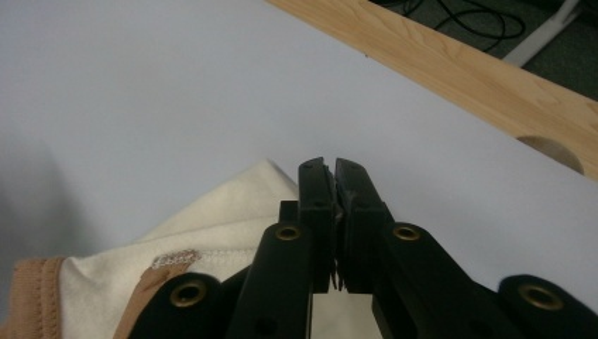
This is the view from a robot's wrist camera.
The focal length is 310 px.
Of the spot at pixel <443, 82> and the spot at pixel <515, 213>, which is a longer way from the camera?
The spot at pixel <443, 82>

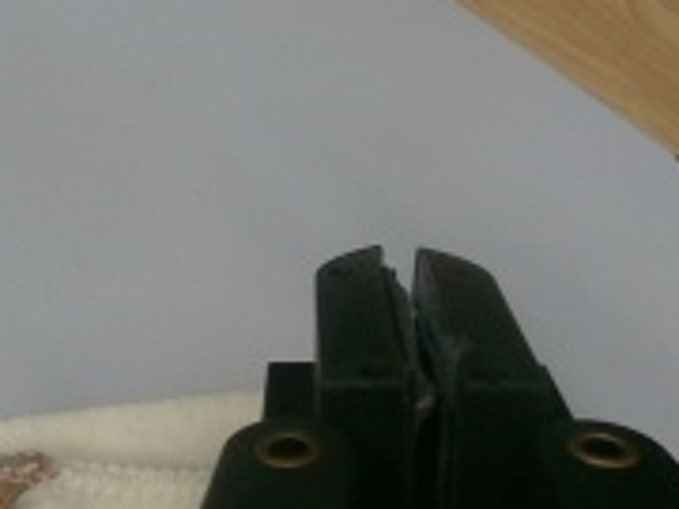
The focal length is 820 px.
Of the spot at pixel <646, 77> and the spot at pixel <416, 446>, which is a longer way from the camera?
The spot at pixel <646, 77>

